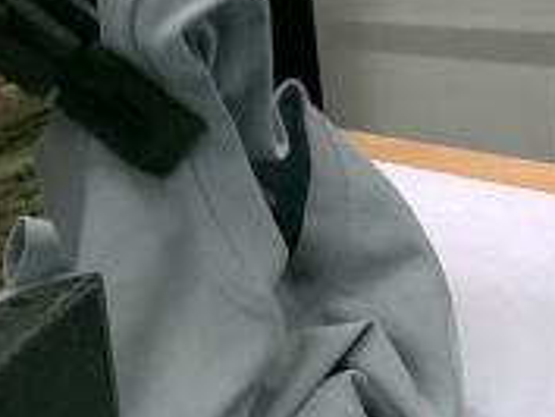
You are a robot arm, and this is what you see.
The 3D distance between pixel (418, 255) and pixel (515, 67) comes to 4.5 feet.
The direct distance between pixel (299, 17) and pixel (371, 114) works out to 1.1 feet.
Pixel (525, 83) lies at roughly 4.9 feet from the camera.
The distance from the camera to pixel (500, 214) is 1.4 feet.
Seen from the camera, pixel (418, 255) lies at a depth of 0.9 feet.
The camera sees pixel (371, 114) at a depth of 6.0 feet.
